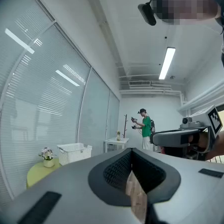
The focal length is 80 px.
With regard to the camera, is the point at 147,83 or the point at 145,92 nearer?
the point at 147,83

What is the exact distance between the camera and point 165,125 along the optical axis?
107.93 inches

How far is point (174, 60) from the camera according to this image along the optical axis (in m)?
1.652

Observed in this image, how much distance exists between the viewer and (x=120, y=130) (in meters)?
3.344

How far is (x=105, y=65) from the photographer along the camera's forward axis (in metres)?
2.044

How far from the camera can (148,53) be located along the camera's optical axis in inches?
72.08

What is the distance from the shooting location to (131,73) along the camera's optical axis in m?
2.981

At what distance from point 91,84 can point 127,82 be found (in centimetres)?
224.5

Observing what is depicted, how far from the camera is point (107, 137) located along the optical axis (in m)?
2.366

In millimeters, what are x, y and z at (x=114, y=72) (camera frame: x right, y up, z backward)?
(36, 1507, -2691)

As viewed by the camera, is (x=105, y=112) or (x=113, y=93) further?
(x=113, y=93)

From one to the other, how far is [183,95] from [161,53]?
7.019 feet

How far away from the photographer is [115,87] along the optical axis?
2.900 metres

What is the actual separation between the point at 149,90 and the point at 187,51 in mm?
2041

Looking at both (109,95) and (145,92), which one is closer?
(109,95)

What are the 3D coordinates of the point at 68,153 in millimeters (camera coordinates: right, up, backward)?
(-417, -375, -641)

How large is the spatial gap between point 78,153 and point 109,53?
9.159 ft

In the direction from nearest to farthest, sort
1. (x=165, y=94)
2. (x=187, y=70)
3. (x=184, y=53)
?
(x=184, y=53), (x=187, y=70), (x=165, y=94)

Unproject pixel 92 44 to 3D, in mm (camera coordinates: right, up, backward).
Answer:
(-524, 1483, -1387)

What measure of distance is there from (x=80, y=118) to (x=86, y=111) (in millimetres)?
229

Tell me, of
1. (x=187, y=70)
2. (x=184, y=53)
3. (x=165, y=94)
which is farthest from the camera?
(x=165, y=94)

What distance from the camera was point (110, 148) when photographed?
2459mm

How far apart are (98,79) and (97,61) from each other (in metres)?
0.435
